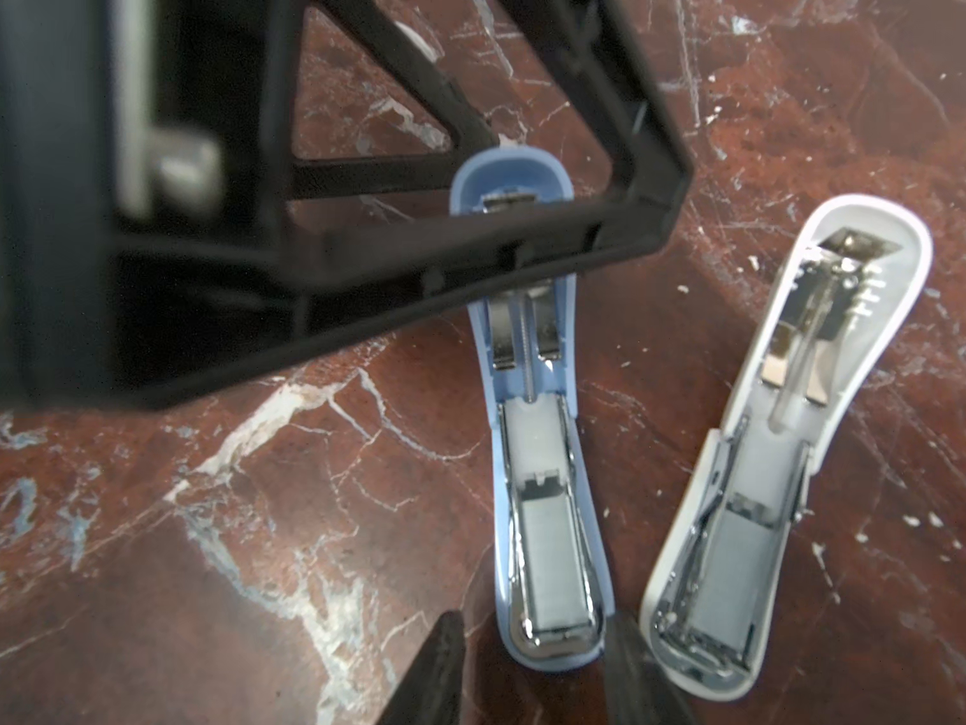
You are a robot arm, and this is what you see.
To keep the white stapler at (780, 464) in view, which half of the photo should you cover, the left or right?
left
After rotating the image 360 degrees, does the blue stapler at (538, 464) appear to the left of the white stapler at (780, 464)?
yes
